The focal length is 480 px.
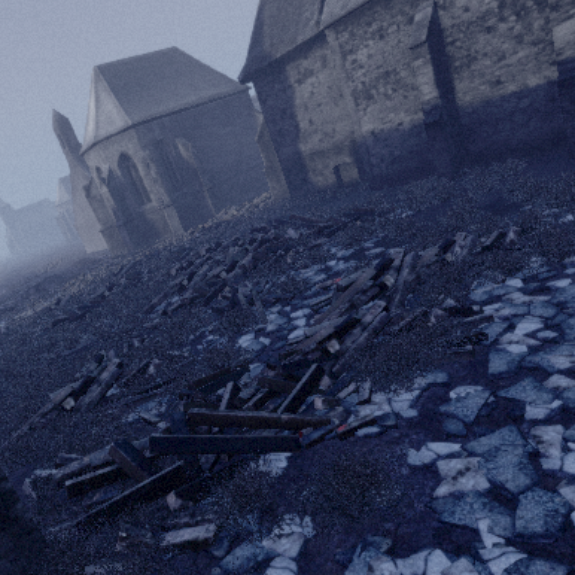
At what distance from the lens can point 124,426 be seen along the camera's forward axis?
25.9 ft

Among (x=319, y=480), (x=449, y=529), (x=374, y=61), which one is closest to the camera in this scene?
(x=449, y=529)

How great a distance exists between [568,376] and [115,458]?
5.66 meters

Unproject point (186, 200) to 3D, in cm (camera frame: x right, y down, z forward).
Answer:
(-702, -589, 3246)

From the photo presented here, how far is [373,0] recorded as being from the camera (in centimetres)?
1859

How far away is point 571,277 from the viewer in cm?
815

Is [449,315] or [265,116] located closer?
[449,315]

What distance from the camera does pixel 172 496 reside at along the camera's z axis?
209 inches

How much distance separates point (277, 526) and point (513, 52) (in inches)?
655

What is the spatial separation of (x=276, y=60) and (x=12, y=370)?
18.5 m

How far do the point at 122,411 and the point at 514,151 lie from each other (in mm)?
15623

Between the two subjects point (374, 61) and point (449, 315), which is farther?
point (374, 61)

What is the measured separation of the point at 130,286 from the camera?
18536 mm

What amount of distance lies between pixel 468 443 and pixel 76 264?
3624cm

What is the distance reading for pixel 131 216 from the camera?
31600 millimetres

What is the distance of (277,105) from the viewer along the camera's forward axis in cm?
2495

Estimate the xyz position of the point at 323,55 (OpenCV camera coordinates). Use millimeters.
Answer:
(1451, -10075, 21822)

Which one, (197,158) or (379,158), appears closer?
(379,158)

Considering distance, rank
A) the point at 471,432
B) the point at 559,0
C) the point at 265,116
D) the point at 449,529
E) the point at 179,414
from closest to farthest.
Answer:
1. the point at 449,529
2. the point at 471,432
3. the point at 179,414
4. the point at 559,0
5. the point at 265,116

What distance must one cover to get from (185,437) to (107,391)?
405 centimetres

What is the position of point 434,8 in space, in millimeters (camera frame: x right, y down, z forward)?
(4760, -9251, 17105)

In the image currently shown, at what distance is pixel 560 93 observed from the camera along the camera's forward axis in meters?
14.7

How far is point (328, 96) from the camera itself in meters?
22.6
